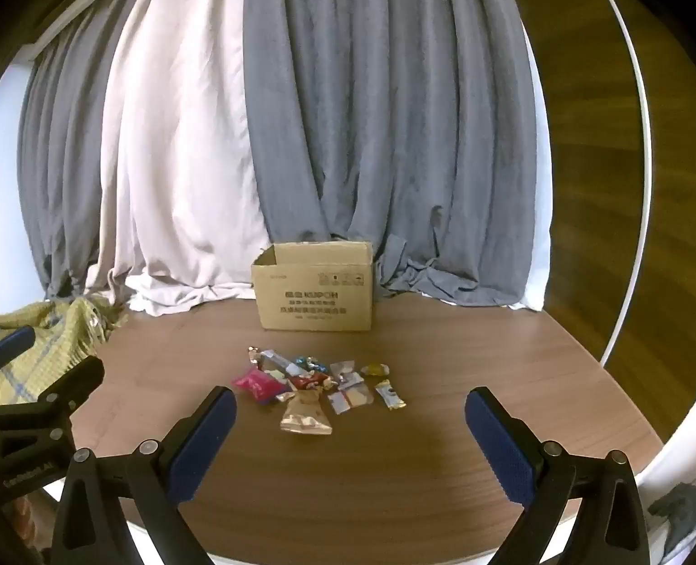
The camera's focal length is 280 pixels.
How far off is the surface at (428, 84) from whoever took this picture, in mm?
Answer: Maybe 471 mm.
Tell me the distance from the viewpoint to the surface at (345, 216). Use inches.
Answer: About 25.4 in.
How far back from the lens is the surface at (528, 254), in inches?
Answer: Roughly 21.6 in from the viewpoint.
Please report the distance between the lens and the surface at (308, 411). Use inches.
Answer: I'd say 13.1 in.
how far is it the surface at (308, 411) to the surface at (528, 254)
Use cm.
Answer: They're about 56.9 cm apart.
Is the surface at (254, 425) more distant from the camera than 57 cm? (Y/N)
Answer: N.
